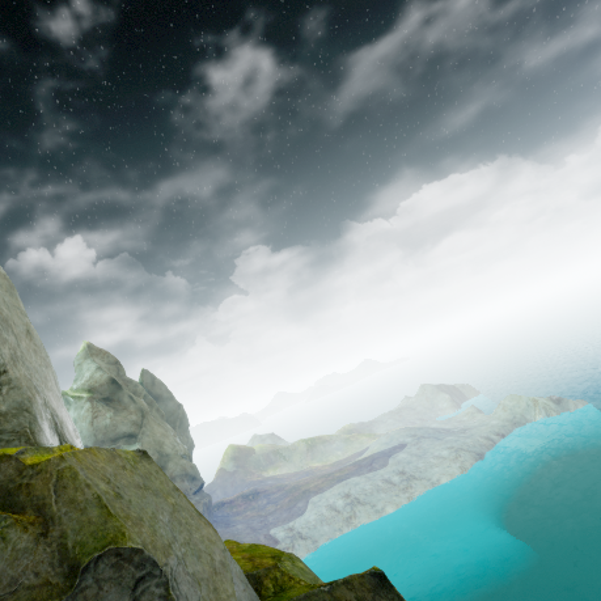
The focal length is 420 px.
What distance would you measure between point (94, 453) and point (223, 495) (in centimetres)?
6901

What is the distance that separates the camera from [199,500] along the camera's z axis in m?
49.1

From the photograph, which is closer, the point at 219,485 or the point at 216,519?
the point at 216,519

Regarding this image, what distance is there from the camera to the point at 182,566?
25.3 feet

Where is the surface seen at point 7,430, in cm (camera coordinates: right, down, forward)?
(-715, 317, 973)

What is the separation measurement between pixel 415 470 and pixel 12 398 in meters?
51.3

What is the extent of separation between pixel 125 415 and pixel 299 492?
984 inches

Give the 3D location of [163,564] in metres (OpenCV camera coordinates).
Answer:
(-2.41, 4.60, 7.19)

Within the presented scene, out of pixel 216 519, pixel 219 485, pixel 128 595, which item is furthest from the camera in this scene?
pixel 219 485

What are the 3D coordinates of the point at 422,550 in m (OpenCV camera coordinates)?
(10.92, 22.88, 39.53)

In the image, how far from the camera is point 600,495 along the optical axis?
5195cm

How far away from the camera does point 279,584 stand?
10.3m

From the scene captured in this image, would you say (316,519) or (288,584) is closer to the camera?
(288,584)

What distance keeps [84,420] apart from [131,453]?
169 feet

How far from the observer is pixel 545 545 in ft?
149

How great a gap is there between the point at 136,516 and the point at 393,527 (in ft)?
144

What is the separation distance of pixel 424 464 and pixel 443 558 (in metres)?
17.0

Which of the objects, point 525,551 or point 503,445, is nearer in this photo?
point 525,551

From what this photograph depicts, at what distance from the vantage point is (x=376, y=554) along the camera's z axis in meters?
41.9

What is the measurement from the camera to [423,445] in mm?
59082

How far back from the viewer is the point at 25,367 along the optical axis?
11.8 m

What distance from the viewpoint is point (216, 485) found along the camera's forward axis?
7242cm

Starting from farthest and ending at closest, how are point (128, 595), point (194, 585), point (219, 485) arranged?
1. point (219, 485)
2. point (194, 585)
3. point (128, 595)
